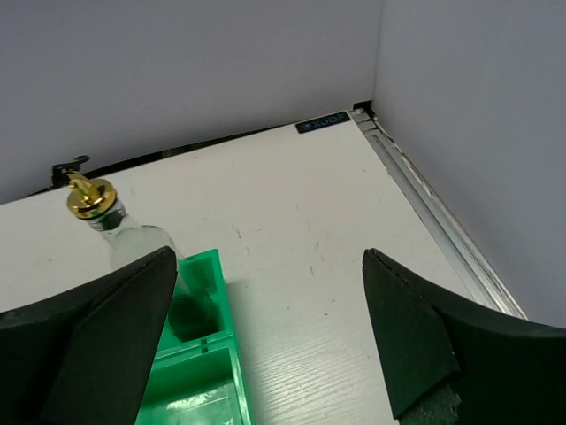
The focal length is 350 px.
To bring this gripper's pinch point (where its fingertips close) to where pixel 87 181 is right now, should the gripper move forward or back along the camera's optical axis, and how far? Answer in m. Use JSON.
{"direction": "forward", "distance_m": 0.104}

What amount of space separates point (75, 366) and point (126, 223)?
22.8 cm

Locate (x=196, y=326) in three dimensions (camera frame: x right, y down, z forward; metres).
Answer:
(-0.108, 0.135, 0.429)

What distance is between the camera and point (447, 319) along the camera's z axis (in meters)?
0.076

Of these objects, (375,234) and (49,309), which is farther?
(375,234)

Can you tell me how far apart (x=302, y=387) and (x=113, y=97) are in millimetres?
555

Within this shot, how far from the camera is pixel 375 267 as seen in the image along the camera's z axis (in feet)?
0.423

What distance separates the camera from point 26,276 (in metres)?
0.553

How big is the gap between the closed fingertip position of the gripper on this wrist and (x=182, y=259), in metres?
0.315

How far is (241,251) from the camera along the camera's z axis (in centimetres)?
53.7

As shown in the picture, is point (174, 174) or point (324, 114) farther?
point (324, 114)

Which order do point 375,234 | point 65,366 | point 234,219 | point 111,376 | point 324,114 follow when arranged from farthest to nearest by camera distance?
point 324,114 > point 234,219 > point 375,234 > point 111,376 > point 65,366

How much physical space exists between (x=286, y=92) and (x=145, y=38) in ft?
0.861

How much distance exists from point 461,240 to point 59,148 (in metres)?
0.729

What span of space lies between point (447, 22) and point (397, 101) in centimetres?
18.4

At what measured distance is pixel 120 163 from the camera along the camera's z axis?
0.716m

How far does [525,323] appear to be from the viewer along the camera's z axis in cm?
7.4

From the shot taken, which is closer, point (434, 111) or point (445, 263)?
point (445, 263)

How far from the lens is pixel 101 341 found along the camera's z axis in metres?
0.088

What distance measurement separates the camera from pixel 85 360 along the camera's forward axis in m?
0.081

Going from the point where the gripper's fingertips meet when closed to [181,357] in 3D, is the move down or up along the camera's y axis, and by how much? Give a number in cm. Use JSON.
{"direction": "down", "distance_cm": 13.3}

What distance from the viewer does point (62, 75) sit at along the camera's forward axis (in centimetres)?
55.2

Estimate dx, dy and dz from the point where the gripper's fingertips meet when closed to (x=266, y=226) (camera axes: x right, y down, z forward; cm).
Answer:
(-2.1, -0.3, 41.1)

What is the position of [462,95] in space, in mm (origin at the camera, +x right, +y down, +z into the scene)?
(245, -167, 469)

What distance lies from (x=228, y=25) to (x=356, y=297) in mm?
465

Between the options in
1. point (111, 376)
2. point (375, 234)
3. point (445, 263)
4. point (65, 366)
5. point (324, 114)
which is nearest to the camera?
point (65, 366)

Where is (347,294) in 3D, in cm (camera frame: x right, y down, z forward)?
(8.8, 10.6, 47.7)
